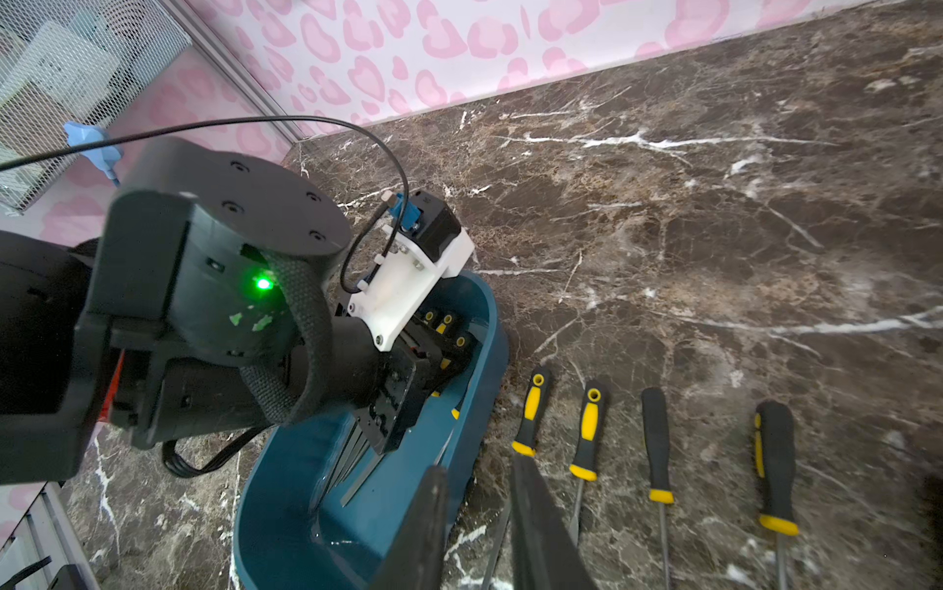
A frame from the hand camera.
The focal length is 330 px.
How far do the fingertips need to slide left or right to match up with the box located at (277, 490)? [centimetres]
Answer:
Left by 16.1 cm.
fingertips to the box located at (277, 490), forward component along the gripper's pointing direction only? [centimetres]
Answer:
11.5 cm.
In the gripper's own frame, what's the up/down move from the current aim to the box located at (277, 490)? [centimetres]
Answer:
Down by 17.1 cm.
